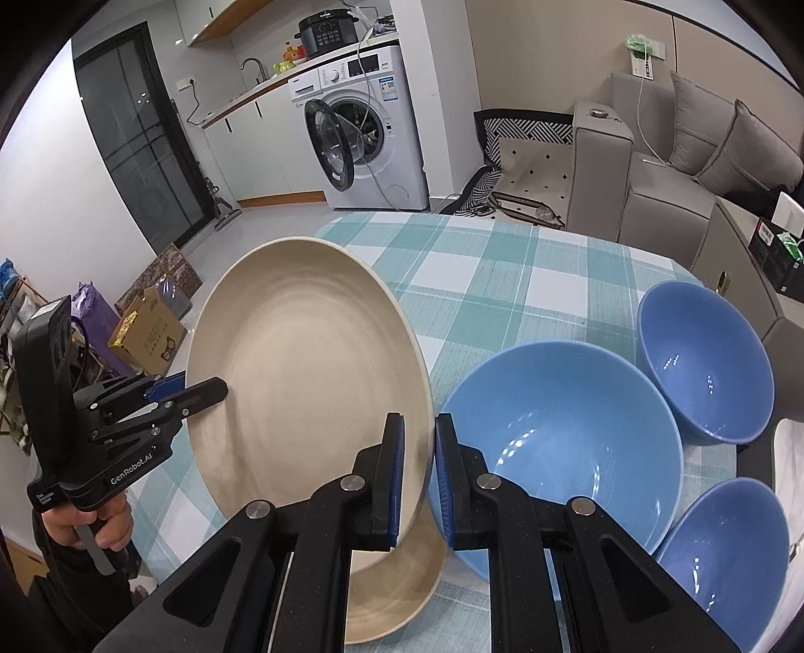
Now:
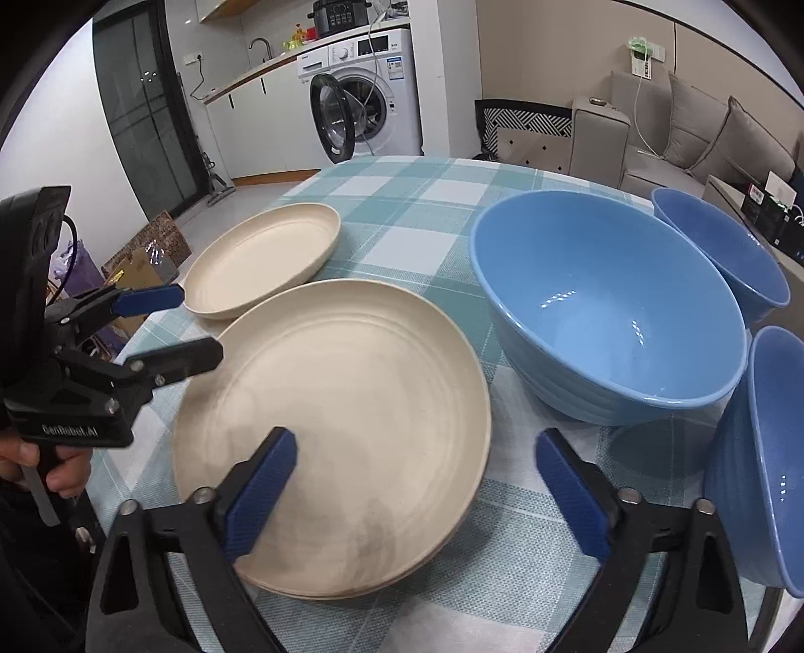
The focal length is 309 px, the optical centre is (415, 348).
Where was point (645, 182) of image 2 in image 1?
[651, 200]
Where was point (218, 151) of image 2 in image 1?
[221, 175]
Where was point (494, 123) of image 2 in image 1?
[495, 134]
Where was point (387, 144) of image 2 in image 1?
[387, 166]
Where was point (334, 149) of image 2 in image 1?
[335, 175]
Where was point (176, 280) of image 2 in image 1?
[190, 313]
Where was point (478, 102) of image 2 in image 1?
[477, 113]
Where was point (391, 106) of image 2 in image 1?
[388, 127]
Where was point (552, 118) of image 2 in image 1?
[554, 125]
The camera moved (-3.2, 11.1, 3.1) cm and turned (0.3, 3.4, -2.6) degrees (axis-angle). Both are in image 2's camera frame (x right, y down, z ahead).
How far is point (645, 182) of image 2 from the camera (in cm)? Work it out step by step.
Match in image 1: (651, 200)
Lens distortion: too large to triangulate
Depth by eye ≈ 66.0 cm
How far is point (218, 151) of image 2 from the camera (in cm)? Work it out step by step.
Match in image 1: (221, 175)
Lens distortion: too large to triangulate
Depth by eye ≈ 171.7 cm
